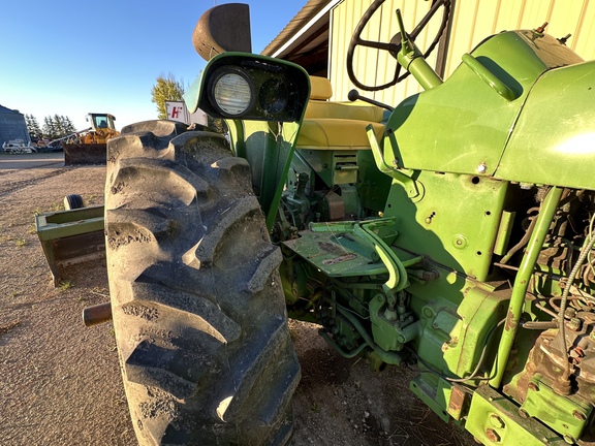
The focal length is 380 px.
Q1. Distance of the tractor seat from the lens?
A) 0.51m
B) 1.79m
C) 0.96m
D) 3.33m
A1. B

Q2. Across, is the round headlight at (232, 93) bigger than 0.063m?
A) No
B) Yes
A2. B

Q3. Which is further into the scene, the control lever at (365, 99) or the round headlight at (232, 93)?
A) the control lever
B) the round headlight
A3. A

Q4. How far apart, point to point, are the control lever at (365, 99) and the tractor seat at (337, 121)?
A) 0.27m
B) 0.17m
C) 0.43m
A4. B

